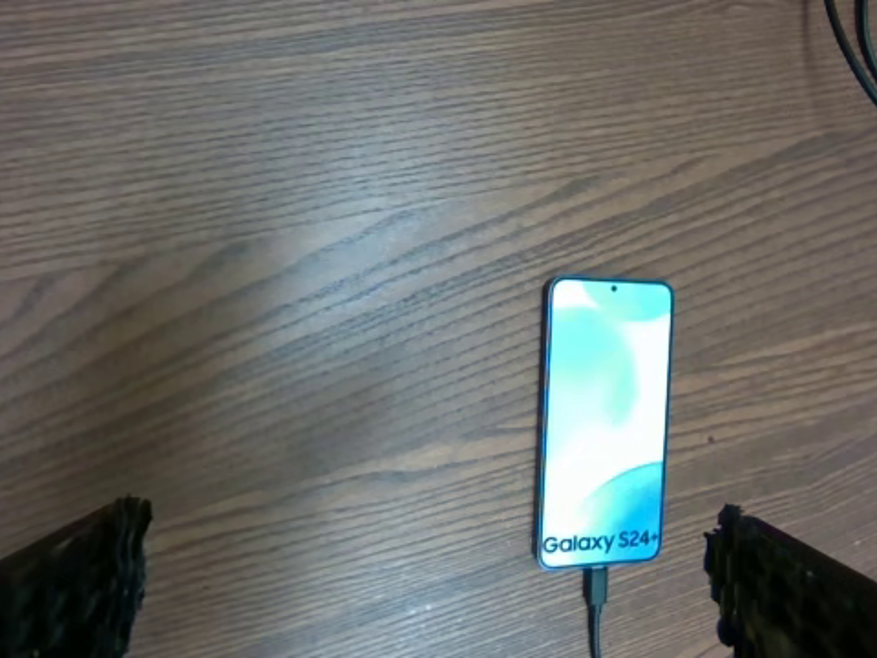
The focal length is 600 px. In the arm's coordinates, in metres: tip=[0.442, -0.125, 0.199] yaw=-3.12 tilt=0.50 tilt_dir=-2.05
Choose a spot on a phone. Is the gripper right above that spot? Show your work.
Phone: pixel (609, 313)
Going straight down, the gripper lands at: (328, 389)
Error right in the image ~ 0.148 m
Error up in the image ~ 0.040 m
Image right, in the arm's axes = (cos(yaw), sin(yaw)) = (cos(-3.12), sin(-3.12)) = (-1.000, -0.022)
Image up, in the arm's axes = (-sin(yaw), cos(yaw)) = (0.022, -1.000)
Move = error right * image right + error up * image up = 0.148 * (-1.000, -0.022) + 0.040 * (0.022, -1.000) = (-0.147, -0.043) m
New position = tip + move = (0.442, -0.125) + (-0.147, -0.043) = (0.295, -0.168) m
Distance to move = sqrt((-0.147)**2 + (-0.043)**2) = 0.153 m
Lined up (within 0.02 m)? 0.153 >= 0.02, so no
